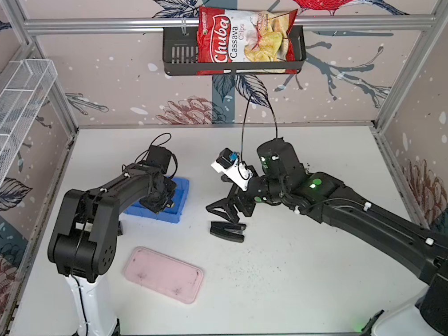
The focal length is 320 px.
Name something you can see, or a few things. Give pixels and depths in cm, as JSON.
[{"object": "pink plastic tray", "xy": [146, 267], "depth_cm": 87.4}]
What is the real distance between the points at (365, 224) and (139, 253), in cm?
60.2
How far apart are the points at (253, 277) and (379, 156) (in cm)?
64.5
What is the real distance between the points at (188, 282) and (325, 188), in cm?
45.2
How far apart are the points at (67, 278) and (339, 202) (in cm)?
47.7
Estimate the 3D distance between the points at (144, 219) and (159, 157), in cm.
27.0
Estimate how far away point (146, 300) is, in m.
0.845
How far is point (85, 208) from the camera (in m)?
0.565
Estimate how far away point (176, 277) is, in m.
0.847
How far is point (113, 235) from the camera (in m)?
0.542
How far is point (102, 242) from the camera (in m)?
0.514
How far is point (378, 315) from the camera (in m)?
0.675
